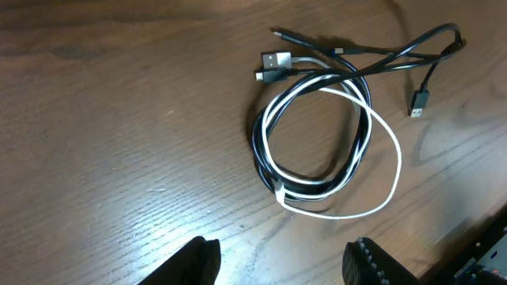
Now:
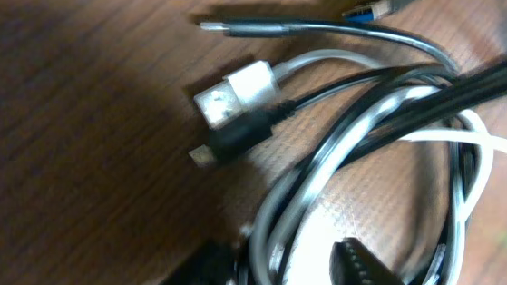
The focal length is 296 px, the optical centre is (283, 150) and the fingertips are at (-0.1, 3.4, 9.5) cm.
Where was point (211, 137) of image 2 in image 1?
[263, 70]
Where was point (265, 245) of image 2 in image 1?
[272, 112]
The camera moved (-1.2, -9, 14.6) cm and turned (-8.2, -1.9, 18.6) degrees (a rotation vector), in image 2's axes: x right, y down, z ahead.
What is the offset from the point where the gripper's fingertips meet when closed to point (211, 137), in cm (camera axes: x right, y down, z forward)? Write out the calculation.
In image 1: (263, 70)
Lens distortion: small
With the camera's turn undone = (263, 70) rotated by (8.2, 1.9, -18.6) degrees = (239, 33)
Shift in y = 33 - 137 = -104 px
Pixels from centre = 33 - 150 = -117 px
Depth = (focal length * move down - pixels from centre * move ahead) / shift = (296 * (-9) - (-117) * 14.6) / (-104) = (-2664 - (-1708.2)) / (-104) = -955.8 / (-104) = 9.2 cm
Right of the camera = (x - centre x) * depth / focal length = (211 - 283) * 9.2 / 296 = -2.2 cm
Down from the camera = (y - centre y) * depth / focal length = (137 - 150) * 9.2 / 296 = -0.4 cm
From the fingertips = (right, down, depth) - fingertips = (-2.2, -0.4, 9.2) - (-0.1, 3.4, 9.5) = (-2.1, -3.8, -0.3) cm
Would closing now pinch that exact spot? no
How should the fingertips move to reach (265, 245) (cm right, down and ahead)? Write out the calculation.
In image 1: (272, 112)
Lens distortion: small
With the camera's turn undone = (272, 112) rotated by (8.2, 1.9, -18.6) degrees = (263, 73)
Shift in y = 73 - 245 = -172 px
Pixels from centre = 73 - 150 = -77 px
Depth = (focal length * move down - pixels from centre * move ahead) / shift = (296 * (-9) - (-77) * 14.6) / (-172) = (-2664 - (-1124.2)) / (-172) = -1539.8 / (-172) = 9.0 cm
Right of the camera = (x - centre x) * depth / focal length = (265 - 283) * 9.0 / 296 = -0.5 cm
Down from the camera = (y - centre y) * depth / focal length = (245 - 150) * 9.0 / 296 = 2.9 cm
From the fingertips = (right, down, depth) - fingertips = (-0.5, 2.9, 9.0) - (-0.1, 3.4, 9.5) = (-0.4, -0.5, -0.5) cm
Would closing now pinch that exact spot? yes
